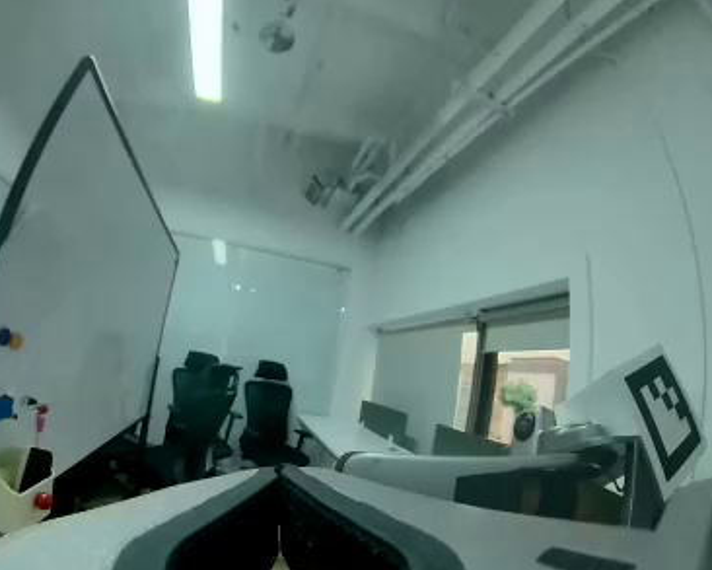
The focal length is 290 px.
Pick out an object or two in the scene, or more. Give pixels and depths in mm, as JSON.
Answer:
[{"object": "eraser", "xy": [32, 471], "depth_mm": 230}]

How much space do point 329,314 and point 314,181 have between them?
1462 mm

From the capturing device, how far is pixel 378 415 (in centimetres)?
246.1

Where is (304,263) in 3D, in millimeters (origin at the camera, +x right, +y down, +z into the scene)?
(-549, -240, 3206)

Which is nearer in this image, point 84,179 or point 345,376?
point 84,179

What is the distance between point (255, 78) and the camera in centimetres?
236.4

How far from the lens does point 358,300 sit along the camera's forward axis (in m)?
3.365

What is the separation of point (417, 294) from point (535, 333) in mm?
1104

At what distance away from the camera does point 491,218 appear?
212.3 centimetres

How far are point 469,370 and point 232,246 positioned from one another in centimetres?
248.1

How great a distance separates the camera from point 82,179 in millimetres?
431

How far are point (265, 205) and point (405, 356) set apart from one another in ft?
7.146

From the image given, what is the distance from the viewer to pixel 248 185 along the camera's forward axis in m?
3.126

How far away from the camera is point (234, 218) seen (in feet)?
9.789

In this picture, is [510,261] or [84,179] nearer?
[84,179]

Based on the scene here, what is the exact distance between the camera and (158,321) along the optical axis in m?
1.186

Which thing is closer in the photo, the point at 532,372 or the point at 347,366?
the point at 532,372

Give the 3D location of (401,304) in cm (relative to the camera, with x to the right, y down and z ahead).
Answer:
(43.9, 18.2, 290.8)
